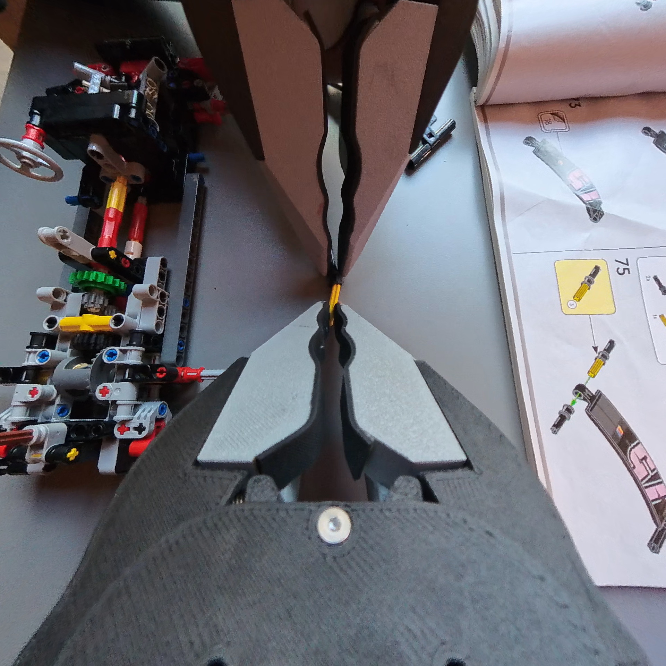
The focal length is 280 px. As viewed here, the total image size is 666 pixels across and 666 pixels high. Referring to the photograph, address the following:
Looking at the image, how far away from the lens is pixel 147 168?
0.16 m

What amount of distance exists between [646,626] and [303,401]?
0.17 metres

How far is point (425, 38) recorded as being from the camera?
0.302 feet

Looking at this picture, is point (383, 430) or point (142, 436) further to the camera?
point (142, 436)

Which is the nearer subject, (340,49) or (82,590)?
(82,590)

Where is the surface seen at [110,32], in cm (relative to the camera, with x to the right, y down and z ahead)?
(-17.2, -23.1, 21.5)

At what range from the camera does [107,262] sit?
134 millimetres

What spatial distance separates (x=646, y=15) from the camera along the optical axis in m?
0.14

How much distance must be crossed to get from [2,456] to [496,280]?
0.25m

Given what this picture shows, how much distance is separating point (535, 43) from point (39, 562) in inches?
14.22

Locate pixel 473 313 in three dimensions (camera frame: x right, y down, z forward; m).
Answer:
(0.076, -0.010, 0.150)

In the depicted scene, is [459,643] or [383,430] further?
[383,430]

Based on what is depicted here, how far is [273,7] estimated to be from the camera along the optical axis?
0.08m

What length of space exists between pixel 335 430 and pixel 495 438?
0.274 feet

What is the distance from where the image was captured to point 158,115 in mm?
164

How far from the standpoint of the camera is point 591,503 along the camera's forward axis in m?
0.12

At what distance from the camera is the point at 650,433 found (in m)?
0.13
